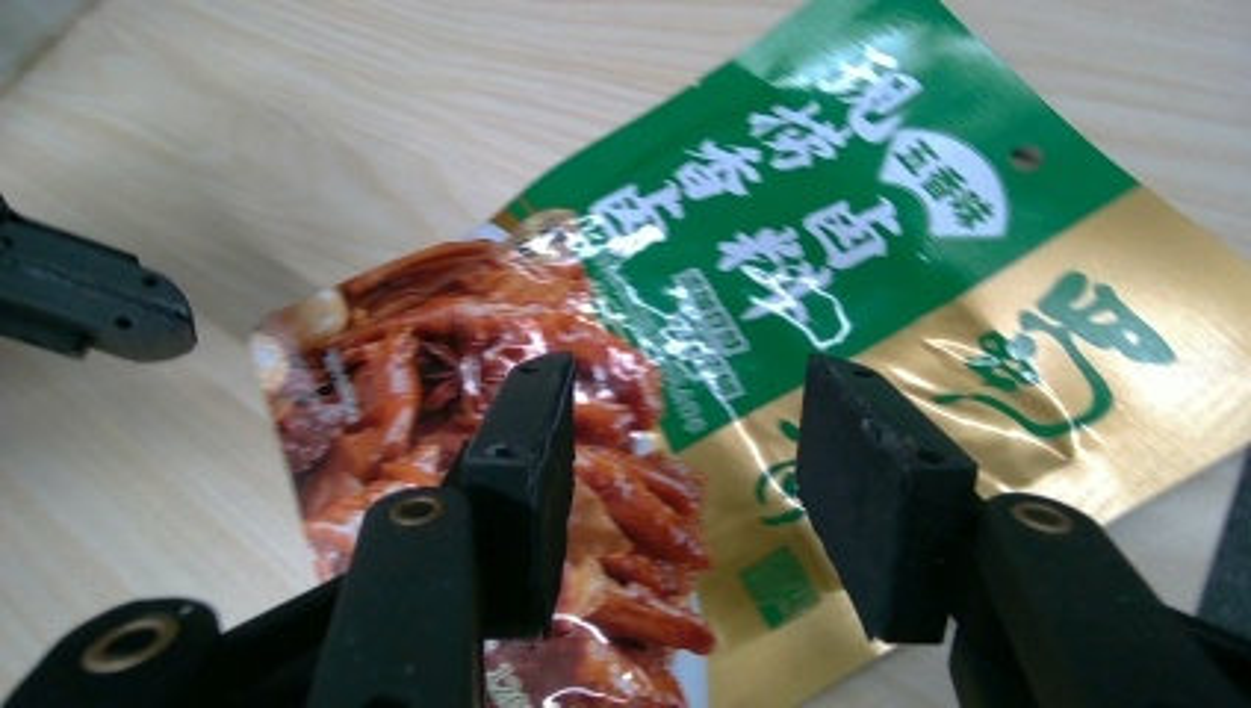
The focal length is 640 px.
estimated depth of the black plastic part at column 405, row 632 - 2.5 inches
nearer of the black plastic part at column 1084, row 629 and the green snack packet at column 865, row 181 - the black plastic part
